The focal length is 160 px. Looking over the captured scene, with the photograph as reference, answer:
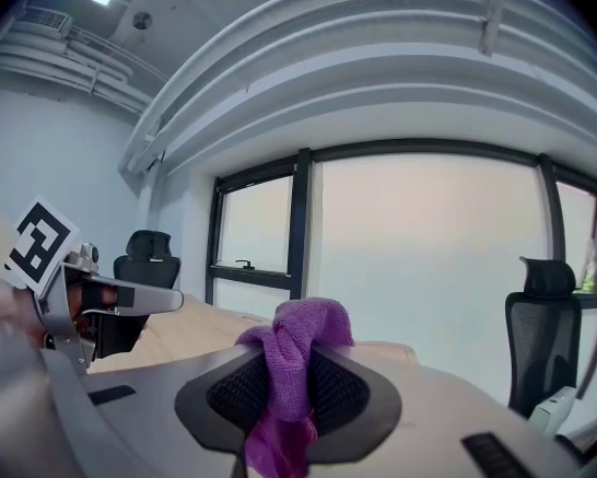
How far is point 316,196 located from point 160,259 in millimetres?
1114

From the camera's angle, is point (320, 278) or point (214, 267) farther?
point (214, 267)

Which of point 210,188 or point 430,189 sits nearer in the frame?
point 430,189

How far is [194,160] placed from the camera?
124.5cm

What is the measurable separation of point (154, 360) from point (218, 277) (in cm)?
107.1

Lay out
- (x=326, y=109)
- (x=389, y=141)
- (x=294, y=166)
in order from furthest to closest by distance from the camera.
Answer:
(x=294, y=166), (x=389, y=141), (x=326, y=109)

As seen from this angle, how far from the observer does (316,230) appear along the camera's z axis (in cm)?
104.9

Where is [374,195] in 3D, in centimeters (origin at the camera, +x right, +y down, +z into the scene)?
(43.9, -26.1, 91.7)

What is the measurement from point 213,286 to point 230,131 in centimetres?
125.0

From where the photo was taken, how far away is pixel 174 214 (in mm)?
1265

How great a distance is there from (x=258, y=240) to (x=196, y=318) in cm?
72.0

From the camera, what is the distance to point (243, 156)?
1.131m

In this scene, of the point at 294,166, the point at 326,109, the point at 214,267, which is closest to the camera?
the point at 326,109

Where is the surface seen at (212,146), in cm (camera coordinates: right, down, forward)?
(-65.5, -73.8, 113.9)

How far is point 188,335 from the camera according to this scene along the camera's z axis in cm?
44.8

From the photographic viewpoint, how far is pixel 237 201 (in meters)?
1.359

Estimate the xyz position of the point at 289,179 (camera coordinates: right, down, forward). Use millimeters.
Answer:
(-64, -417, 1149)

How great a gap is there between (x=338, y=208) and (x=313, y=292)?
1.788 feet

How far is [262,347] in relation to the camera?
0.268 ft

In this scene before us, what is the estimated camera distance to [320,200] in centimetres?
105.9

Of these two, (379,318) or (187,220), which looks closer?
(379,318)

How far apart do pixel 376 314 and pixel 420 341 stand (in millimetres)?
296

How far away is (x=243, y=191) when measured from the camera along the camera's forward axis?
4.394ft
